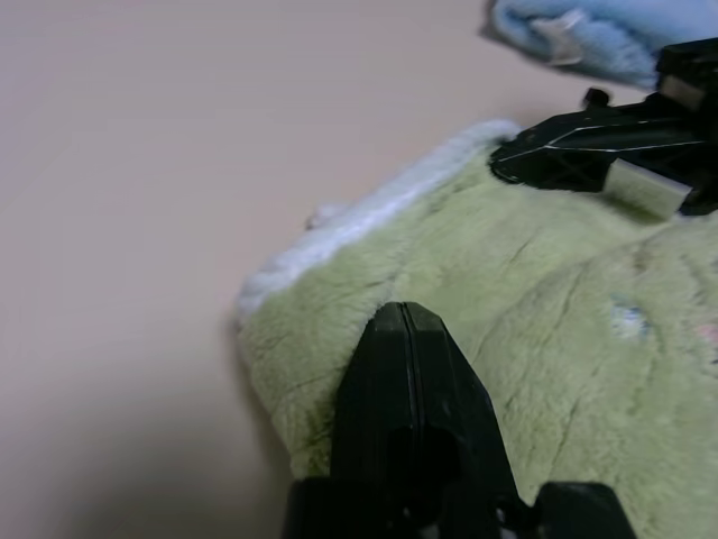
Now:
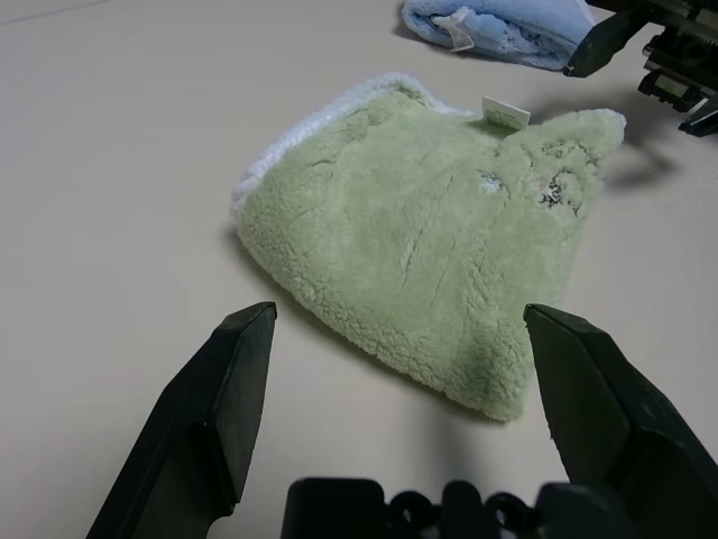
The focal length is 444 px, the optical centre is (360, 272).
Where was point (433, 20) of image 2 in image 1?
[531, 25]
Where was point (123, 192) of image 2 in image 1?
[103, 241]
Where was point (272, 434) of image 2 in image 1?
out of view
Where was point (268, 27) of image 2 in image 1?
[328, 16]
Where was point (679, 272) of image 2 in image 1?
out of view
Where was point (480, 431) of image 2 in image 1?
out of view
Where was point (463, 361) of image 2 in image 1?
out of view
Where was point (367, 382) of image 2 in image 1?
out of view
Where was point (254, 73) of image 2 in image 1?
[302, 77]
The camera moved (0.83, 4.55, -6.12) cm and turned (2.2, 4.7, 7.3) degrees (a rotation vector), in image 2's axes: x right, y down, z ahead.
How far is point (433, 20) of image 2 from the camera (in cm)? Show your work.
In image 1: (531, 25)
Lens distortion: small
With the camera's turn undone = (531, 25) rotated by (-2.2, -4.7, -7.3) degrees = (458, 36)
Shift in x = 458 - 433 = 25 px
Pixels from centre = 458 - 360 = 98 px
Depth = (focal length × move right - pixels from centre × move ahead) / shift = (444 × 0.83 - 98 × (-6.12)) / 25 = (368.52 - (-599.76)) / 25 = 968.28 / 25 = 38.7 cm
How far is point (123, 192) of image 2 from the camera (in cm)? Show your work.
In image 1: (103, 241)
Lens distortion: small
With the camera's turn undone = (103, 241) rotated by (-2.2, -4.7, -7.3) degrees = (51, 294)
Shift in y = 294 - 192 = 102 px
Pixels from centre = 294 - 272 = 22 px
Depth = (focal length × move down - pixels from centre × move ahead) / shift = (444 × 4.55 - 22 × (-6.12)) / 102 = (2020.2 - (-134.64)) / 102 = 2154.84 / 102 = 21.1 cm
